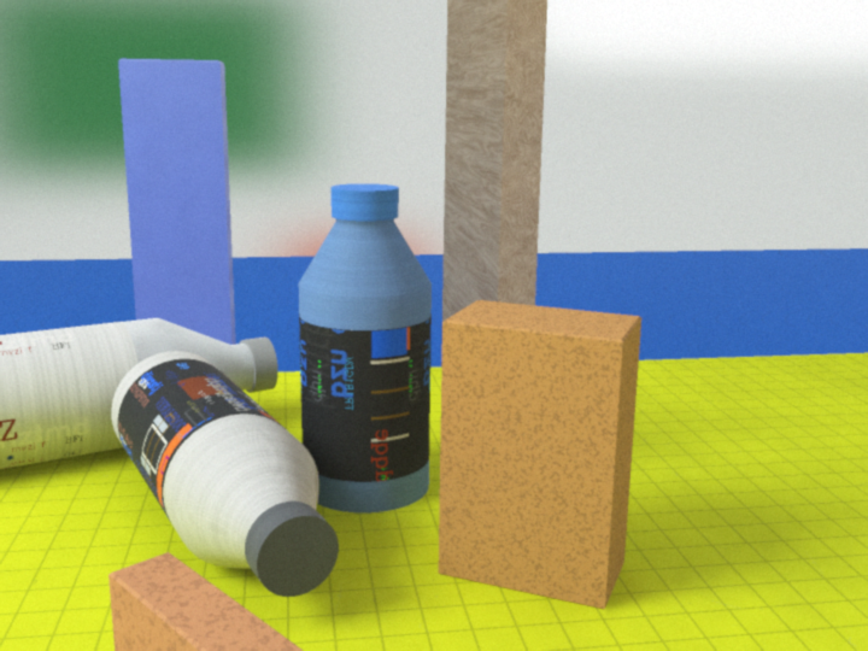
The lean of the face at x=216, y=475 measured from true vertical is 42°.
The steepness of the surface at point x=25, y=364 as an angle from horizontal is 43°.
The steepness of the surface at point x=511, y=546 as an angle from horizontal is 90°.
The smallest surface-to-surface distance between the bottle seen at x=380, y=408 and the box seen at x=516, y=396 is 3.9 cm.
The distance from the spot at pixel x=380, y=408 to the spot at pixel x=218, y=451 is 8.3 cm.
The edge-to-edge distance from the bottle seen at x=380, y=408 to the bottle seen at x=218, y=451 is 1.4 cm.
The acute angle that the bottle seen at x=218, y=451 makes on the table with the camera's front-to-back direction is 30°.
